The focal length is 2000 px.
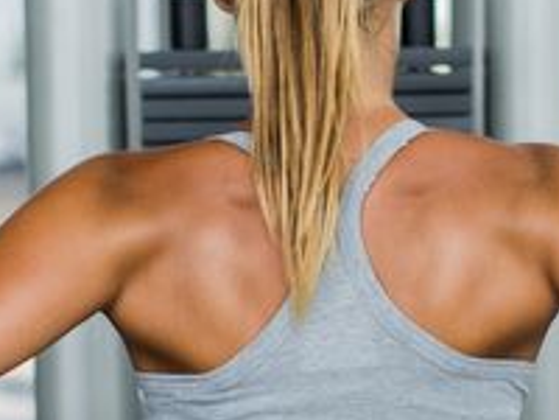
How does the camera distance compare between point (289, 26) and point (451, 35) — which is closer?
point (289, 26)

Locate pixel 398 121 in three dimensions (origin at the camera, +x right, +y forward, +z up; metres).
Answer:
(0.07, 1.19, 0.05)

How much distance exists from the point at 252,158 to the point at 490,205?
14 cm

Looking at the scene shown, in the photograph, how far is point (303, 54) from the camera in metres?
1.15

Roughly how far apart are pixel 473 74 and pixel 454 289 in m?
0.87

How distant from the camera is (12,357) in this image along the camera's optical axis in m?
1.14

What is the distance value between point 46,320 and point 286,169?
0.16m

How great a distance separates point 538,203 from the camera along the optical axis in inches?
44.9

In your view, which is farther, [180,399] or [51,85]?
[51,85]

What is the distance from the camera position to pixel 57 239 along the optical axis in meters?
1.13

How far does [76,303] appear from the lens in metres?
1.14

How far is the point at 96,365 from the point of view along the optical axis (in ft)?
6.77

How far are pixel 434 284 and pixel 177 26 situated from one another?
95 centimetres

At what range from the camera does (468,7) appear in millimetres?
2102

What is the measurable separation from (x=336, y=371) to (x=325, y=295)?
0.14 ft

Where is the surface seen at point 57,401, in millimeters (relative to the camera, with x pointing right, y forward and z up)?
(-227, 2062, -196)

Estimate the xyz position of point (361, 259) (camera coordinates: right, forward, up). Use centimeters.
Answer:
(5, 113, -3)

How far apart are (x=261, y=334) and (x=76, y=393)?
96cm

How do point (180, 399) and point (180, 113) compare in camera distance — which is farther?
point (180, 113)

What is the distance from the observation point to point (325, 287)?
1126 mm

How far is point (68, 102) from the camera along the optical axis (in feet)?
6.71
